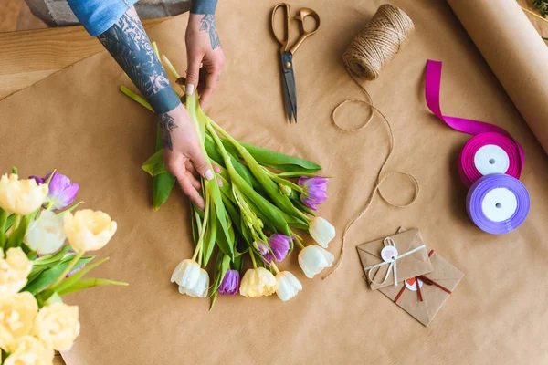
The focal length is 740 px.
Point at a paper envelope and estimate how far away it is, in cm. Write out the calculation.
Position in the image: (426, 290)
Edge pixels: (402, 307), (457, 268)
Size in the image = √((457 − 402)² + (307 − 268)²) = 67 px
Real size ≈ 10.6 cm
Depth = focal length × real size / size in the image = 740 × 10.6 / 67 = 117.1 cm
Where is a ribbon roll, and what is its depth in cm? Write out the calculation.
Position in the image: (477, 129)
Edge pixels: (426, 73), (516, 177)
Size in the image = √((516 − 426)² + (177 − 73)²) = 138 px
Real size ≈ 22.7 cm
Depth = focal length × real size / size in the image = 740 × 22.7 / 138 = 121.7 cm
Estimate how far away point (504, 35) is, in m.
1.217
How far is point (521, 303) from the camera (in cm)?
116.7
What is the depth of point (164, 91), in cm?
109.7
